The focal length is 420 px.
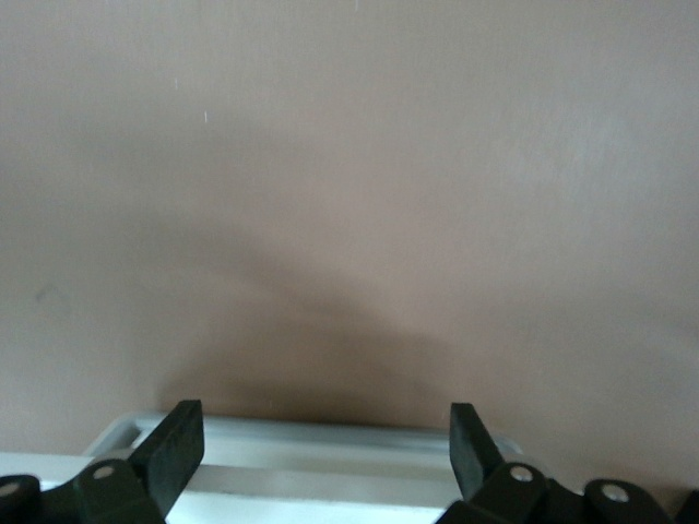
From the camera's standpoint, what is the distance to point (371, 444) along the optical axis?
0.295 m

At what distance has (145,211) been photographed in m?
0.275

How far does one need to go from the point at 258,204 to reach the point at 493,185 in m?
0.146

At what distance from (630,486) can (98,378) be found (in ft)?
1.099

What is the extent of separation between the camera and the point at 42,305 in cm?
30.0

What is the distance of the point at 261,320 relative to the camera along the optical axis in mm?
291

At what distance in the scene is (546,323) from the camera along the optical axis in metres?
0.277

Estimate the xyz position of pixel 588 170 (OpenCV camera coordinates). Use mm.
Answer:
(140, -57, 249)

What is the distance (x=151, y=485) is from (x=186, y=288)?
0.189m

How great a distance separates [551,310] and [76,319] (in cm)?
32.8

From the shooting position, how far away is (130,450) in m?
0.135

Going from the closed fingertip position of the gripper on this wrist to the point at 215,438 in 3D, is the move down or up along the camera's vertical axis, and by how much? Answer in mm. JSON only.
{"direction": "down", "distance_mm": 59}

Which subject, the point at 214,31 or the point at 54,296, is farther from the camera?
the point at 54,296

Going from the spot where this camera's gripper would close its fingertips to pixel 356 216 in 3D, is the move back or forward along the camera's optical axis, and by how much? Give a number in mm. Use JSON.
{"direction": "forward", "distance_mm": 103}

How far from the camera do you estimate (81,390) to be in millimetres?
317

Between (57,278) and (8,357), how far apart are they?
0.266 feet

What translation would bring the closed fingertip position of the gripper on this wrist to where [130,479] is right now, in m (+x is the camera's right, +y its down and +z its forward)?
(-0.044, -0.011, -0.063)

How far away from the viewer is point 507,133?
0.247 m

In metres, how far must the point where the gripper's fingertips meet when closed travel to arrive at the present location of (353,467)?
0.149

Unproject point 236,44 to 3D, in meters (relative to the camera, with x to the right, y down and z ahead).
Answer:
(-0.068, -0.129, 0.244)

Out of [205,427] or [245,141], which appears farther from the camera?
[205,427]

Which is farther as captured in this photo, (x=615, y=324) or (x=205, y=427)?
(x=205, y=427)

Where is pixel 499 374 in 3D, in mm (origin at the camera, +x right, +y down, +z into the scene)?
(101, 74, 290)

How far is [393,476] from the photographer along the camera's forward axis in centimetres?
28.9

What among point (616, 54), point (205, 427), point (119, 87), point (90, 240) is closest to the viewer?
point (616, 54)

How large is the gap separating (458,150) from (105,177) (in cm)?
22.4

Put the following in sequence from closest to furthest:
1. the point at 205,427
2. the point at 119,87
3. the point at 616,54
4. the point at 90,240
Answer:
the point at 616,54 < the point at 119,87 < the point at 90,240 < the point at 205,427
